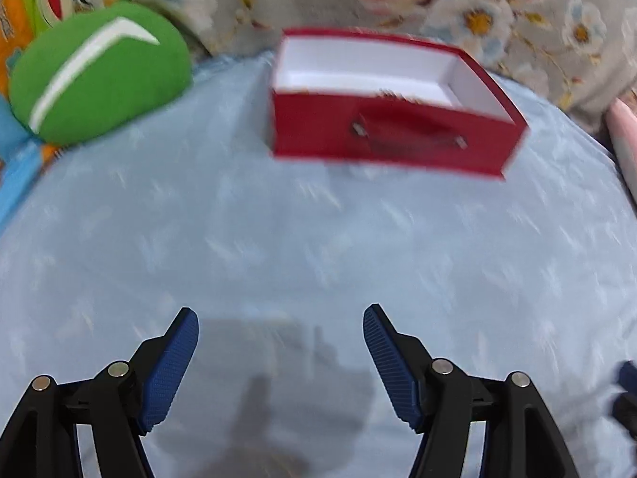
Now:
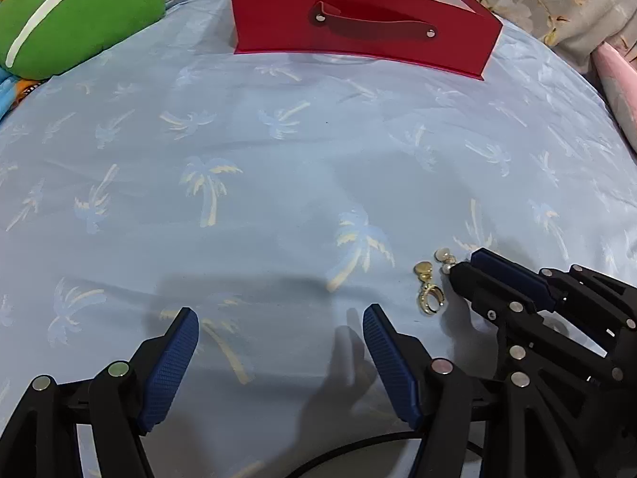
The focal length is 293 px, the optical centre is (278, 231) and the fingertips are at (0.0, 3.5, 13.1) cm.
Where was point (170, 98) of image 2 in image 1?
[213, 215]
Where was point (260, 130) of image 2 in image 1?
[306, 271]
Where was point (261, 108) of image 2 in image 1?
[305, 243]
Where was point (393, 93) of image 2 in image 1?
[423, 215]
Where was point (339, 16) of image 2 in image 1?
[377, 132]
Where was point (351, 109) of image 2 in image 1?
[386, 243]
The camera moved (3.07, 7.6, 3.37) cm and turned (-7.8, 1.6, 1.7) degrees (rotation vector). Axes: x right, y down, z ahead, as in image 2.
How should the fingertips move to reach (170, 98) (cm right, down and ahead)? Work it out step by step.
In image 1: (213, 215)
Lens distortion: too large to triangulate
Depth by eye ≈ 24.6 cm
Right of the camera ≈ -10.4 cm
Down from the camera ≈ -12.8 cm
Offset = (right, down, depth) − fingertips = (-10.4, -12.8, 24.6) − (0.0, 3.5, 13.1) = (-10.4, -16.3, 11.5) cm
Between the fingers? no
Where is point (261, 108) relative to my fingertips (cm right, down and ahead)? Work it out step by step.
In image 1: (305, 243)
Lens distortion: too large to triangulate
Depth by eye ≈ 22.7 cm
Right of the camera ≈ -1.4 cm
Down from the camera ≈ -10.2 cm
Offset = (right, down, depth) − fingertips = (-1.4, -10.2, 22.7) − (0.0, 3.5, 13.1) = (-1.4, -13.7, 9.6) cm
Between the fingers? no
